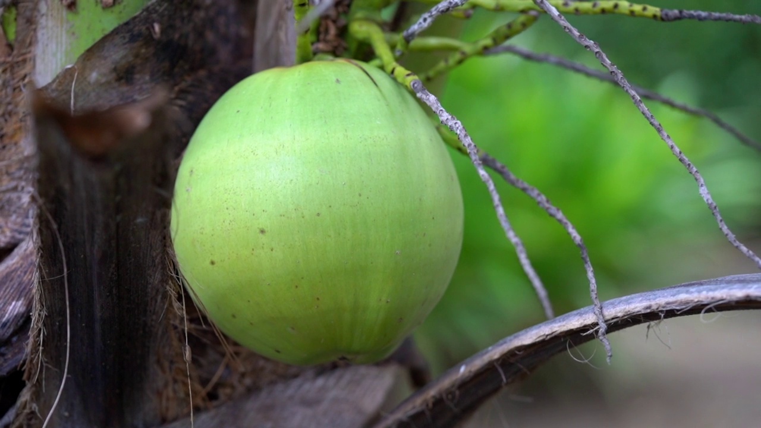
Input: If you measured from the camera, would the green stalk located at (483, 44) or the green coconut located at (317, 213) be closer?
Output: The green coconut
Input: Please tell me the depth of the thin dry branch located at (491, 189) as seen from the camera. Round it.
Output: 67cm
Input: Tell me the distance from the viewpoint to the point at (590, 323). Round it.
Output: 68cm
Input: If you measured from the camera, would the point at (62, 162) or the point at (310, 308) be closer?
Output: The point at (62, 162)
